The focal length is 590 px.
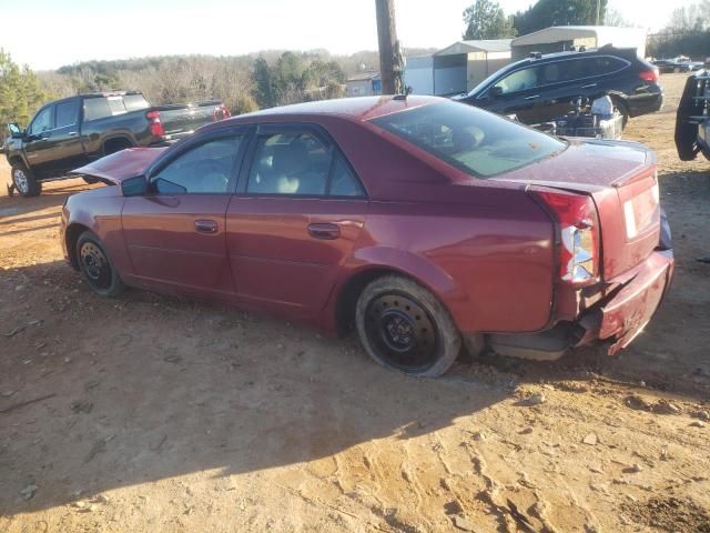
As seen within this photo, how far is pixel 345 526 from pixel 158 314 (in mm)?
3108

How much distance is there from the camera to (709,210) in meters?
6.44

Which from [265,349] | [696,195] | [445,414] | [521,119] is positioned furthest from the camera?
[521,119]

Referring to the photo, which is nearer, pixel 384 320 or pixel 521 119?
pixel 384 320

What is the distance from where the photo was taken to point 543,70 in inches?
455

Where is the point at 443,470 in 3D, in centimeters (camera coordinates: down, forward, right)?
(96, 277, 41)

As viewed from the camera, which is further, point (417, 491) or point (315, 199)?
point (315, 199)

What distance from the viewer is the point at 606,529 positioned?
7.58 feet

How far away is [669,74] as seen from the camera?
118 ft

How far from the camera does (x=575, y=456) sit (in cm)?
276

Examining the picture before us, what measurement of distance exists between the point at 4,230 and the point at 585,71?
1067 cm

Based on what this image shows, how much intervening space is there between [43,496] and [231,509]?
1.01m

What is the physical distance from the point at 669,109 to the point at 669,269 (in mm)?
16893

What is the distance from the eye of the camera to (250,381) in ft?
12.4

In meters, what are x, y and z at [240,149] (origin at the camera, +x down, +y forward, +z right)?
(-0.81, 4.11, -0.80)

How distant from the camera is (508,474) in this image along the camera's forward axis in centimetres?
270

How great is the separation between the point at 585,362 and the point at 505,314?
93cm

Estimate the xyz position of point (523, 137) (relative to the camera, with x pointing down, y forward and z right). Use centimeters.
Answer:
(-86, 392, 112)

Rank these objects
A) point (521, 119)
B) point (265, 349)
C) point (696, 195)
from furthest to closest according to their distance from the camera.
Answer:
1. point (521, 119)
2. point (696, 195)
3. point (265, 349)

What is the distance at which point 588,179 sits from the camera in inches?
121

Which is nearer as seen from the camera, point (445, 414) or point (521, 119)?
point (445, 414)

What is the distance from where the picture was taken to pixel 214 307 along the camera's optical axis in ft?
16.5

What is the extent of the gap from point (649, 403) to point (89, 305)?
4.59 meters
